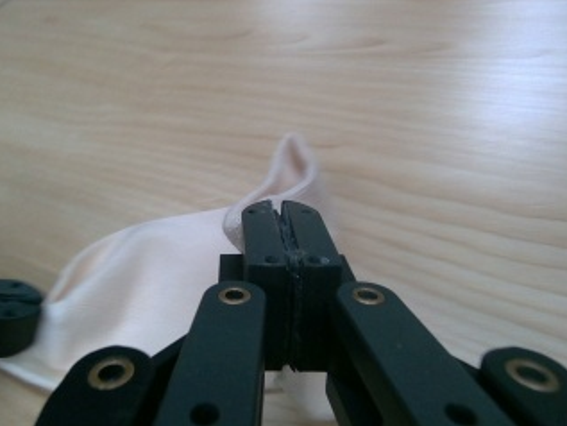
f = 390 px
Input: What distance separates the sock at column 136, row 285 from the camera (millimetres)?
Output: 156
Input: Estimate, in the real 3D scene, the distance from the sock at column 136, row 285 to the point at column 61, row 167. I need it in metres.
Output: 0.104
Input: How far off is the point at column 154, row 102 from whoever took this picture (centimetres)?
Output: 23.7
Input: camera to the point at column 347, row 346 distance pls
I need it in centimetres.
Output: 6.9
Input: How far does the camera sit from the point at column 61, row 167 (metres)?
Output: 0.212
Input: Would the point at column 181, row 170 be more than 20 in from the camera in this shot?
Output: nope
